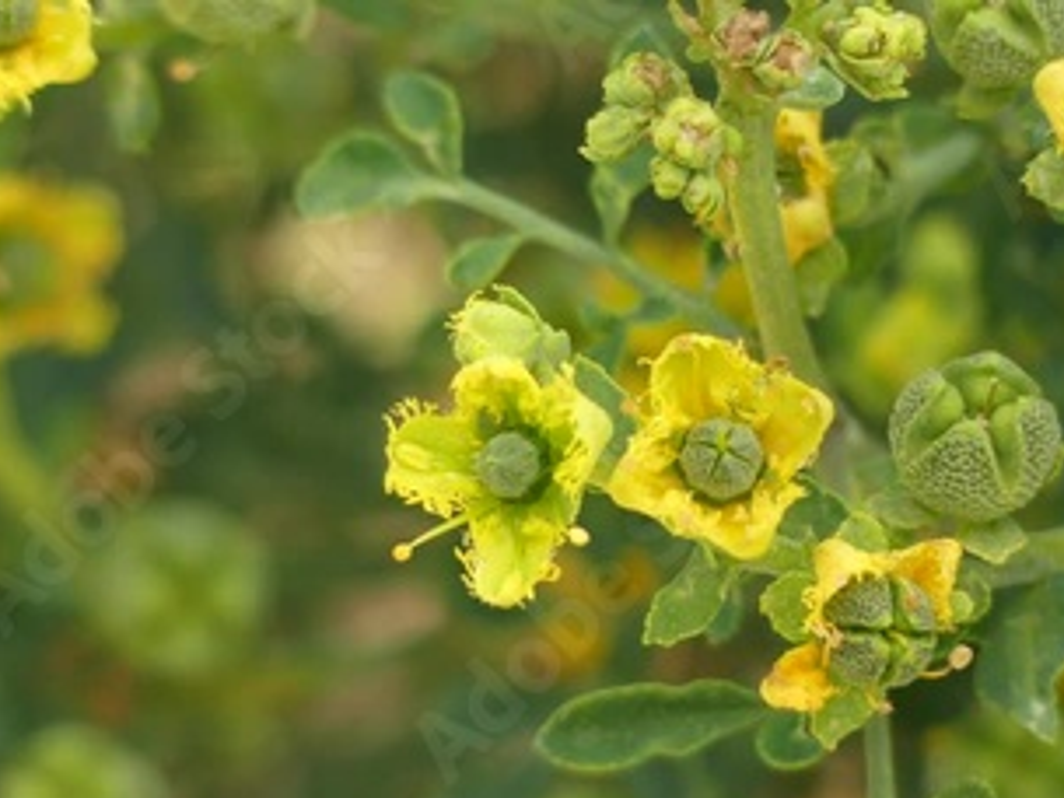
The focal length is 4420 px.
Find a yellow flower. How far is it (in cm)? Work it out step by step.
Location: (498, 470)
Edges: (498, 603), (502, 358)
Span in pixels = sqrt((502 - 498)^2 + (603 - 358)^2) = 245 px
Actual span: about 1.2 cm
Distance = focal length * actual span / span in pixels = 4420 * 1.2 / 245 = 21.6 cm
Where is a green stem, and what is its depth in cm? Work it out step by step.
Location: (586, 250)
Edges: (442, 183), (740, 330)
Span in pixels = sqrt((740 - 442)^2 + (330 - 183)^2) = 332 px
Actual span: about 1.9 cm
Distance = focal length * actual span / span in pixels = 4420 * 1.9 / 332 = 25.3 cm
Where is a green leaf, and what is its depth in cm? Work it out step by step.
Location: (645, 722)
Edges: (537, 743), (761, 705)
Span in pixels = sqrt((761 - 537)^2 + (743 - 705)^2) = 227 px
Actual span: about 1.2 cm
Distance = focal length * actual span / span in pixels = 4420 * 1.2 / 227 = 23.4 cm
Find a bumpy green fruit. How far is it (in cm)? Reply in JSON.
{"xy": [974, 439], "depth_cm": 22.4}
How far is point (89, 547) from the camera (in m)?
0.320
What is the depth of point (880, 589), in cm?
22.3
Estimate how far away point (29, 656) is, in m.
0.330
